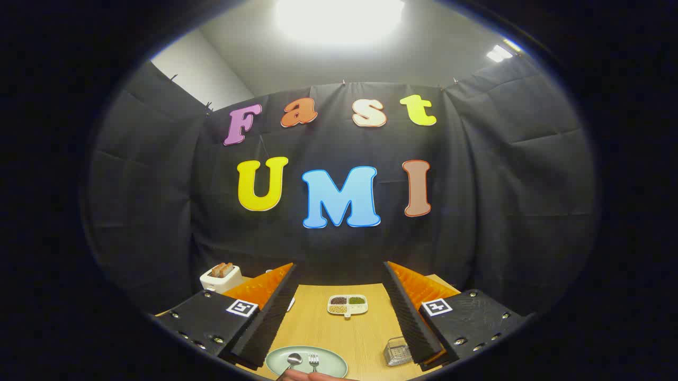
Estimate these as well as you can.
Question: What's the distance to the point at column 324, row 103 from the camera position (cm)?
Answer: 81.9 cm

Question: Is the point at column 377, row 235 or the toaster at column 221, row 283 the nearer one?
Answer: the toaster at column 221, row 283

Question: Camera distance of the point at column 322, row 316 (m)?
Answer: 0.482 m

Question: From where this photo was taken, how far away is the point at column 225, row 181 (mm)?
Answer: 824 mm

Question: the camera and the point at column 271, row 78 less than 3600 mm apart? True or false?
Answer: true

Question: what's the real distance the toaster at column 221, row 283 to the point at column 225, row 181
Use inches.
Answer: 25.4 in

